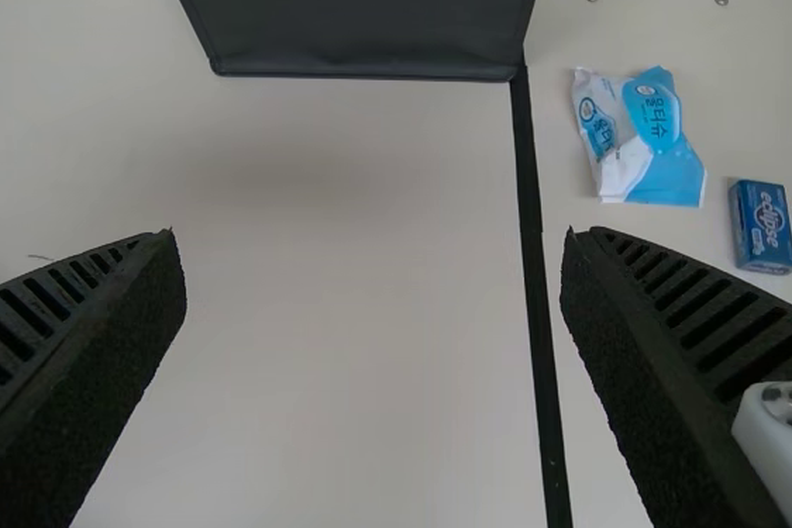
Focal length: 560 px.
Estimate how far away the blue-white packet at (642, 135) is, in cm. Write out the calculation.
Real size ≈ 7.9 cm
Opposite edges: (587, 151), (681, 125)
Size in the image = √((681 - 587)² + (151 - 125)²) = 98 px
Distance = focal length · real size / size in the image = 560 · 7.9 / 98 = 45.1 cm
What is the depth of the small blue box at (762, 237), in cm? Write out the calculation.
Real size ≈ 7.9 cm
Opposite edges: (754, 182), (768, 273)
Size in the image = √((768 - 754)² + (273 - 182)²) = 92 px
Distance = focal length · real size / size in the image = 560 · 7.9 / 92 = 48.1 cm
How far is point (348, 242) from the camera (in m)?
0.461
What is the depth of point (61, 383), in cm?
7.2
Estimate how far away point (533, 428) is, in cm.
40.3
